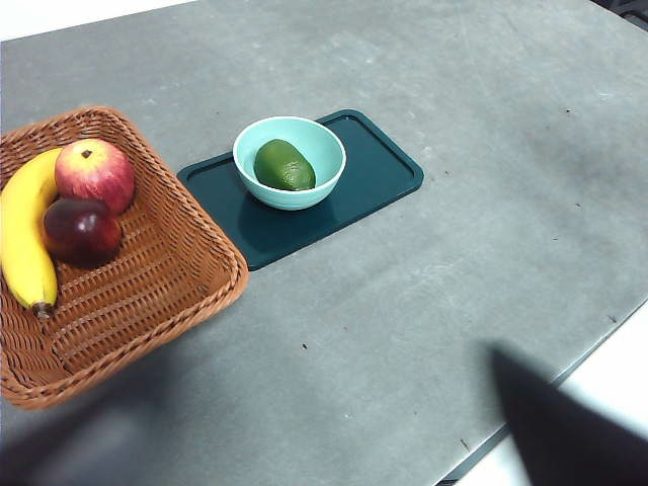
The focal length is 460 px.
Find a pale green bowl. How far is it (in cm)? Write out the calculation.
Location: (320, 149)
Edges: (238, 136), (335, 185)
Size in the image = √((335 - 238)² + (185 - 136)²) = 109 px
Real size ≈ 12.1 cm
Depth = focal length · real size / size in the image = 460 · 12.1 / 109 = 51.1 cm
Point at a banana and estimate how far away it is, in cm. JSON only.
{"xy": [25, 244], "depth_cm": 40.4}
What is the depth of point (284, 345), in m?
0.423
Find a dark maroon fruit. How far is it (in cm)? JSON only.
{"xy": [82, 231], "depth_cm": 40.0}
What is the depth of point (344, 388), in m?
0.405
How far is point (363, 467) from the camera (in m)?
0.368
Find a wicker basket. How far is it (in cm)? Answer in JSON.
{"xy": [152, 272], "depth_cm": 44.5}
